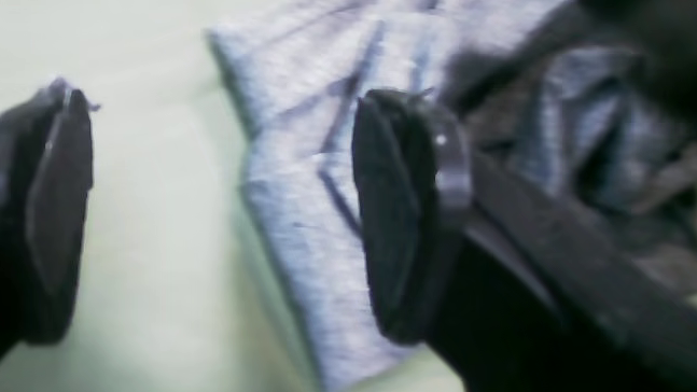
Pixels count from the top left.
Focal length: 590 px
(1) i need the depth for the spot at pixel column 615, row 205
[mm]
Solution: Its depth is about 287 millimeters.
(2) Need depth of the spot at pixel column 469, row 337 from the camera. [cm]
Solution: Its depth is about 8.4 centimeters.
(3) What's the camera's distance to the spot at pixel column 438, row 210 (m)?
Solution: Looks like 0.077 meters.
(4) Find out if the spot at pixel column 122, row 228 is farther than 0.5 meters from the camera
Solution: No.
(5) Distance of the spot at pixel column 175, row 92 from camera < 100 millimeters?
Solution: No.
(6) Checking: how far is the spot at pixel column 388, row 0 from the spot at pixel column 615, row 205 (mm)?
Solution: It's about 138 millimeters.
